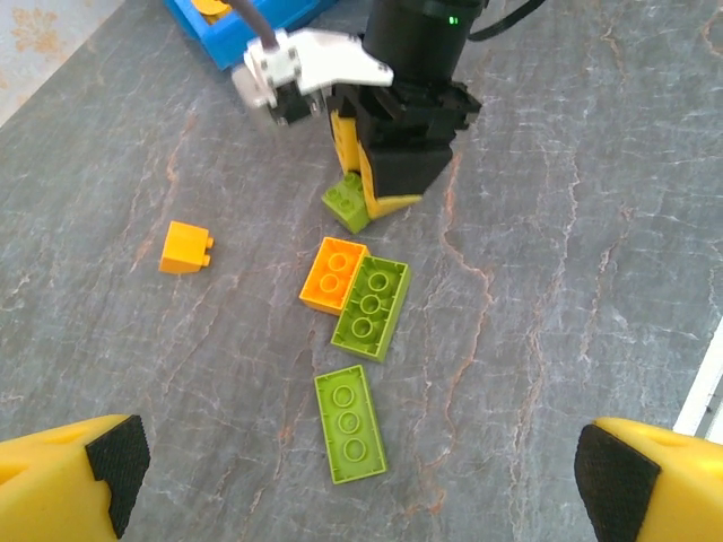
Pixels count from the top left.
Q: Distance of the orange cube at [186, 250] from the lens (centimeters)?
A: Roughly 34.2 cm.
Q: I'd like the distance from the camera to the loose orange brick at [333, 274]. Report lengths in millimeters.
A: Roughly 300 mm.
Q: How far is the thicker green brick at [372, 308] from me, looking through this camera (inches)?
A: Roughly 11.6 in.
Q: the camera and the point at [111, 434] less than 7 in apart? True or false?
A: True.
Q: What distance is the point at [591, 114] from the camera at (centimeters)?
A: Roughly 32.6 cm.
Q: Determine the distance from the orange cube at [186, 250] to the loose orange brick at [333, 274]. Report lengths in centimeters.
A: Roughly 12.4 cm.
